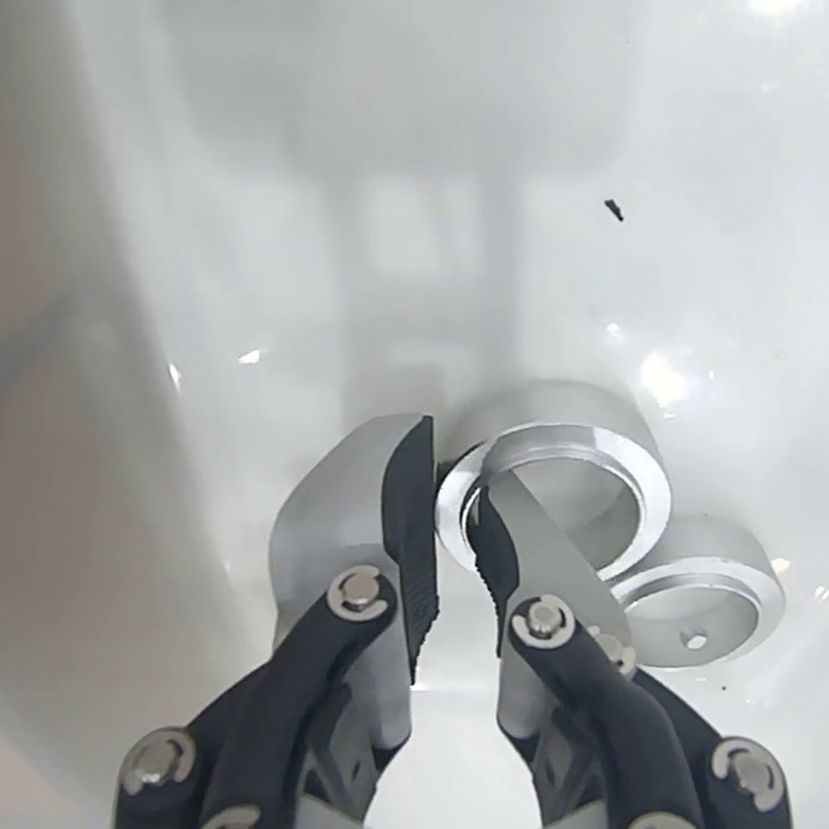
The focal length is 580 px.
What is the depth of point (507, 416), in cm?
11.8
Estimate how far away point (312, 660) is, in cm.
8.3
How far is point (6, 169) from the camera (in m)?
0.083
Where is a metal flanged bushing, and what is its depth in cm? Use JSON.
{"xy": [542, 433], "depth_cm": 11.5}
